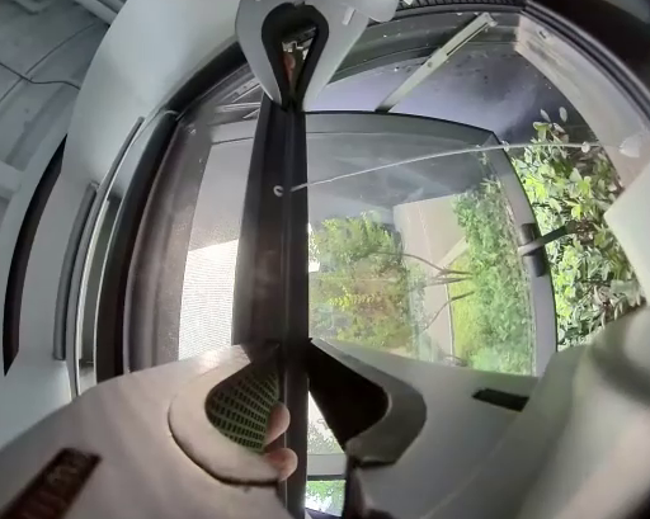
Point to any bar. 276,213
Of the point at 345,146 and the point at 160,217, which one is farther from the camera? point at 345,146
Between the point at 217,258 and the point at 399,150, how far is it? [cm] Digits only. 46.2
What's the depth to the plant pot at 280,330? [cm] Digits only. plant pot not found
